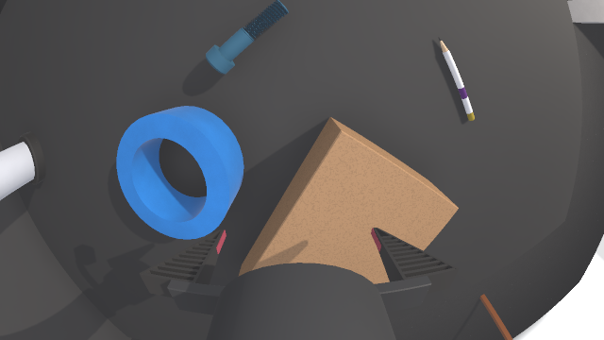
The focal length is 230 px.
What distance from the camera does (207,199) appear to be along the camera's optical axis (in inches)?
6.83

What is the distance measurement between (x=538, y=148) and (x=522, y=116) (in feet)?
0.229

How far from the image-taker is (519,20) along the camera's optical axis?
146mm

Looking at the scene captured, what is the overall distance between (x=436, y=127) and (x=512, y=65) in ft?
0.452

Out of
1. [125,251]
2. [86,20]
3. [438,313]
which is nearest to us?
[86,20]

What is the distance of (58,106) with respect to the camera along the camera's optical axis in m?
0.183

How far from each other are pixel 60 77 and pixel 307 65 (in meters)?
0.323

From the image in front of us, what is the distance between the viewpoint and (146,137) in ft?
0.507

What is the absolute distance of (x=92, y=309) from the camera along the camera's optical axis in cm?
33.7

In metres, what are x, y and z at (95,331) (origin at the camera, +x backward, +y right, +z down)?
(-0.313, -0.513, 0.400)

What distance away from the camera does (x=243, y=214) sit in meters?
0.234

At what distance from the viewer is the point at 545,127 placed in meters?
0.192

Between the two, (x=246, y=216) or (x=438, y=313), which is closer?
(x=246, y=216)

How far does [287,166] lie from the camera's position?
21.5cm

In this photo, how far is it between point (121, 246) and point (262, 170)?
0.263 m

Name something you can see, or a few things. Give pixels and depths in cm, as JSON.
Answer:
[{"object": "pen", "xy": [458, 81], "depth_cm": 17.6}, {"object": "box", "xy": [349, 208], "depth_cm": 16.2}, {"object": "bolt", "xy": [243, 38], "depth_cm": 15.5}]

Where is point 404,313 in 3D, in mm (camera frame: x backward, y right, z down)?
(-307, 168, 234)

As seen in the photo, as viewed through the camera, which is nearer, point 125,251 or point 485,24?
point 485,24
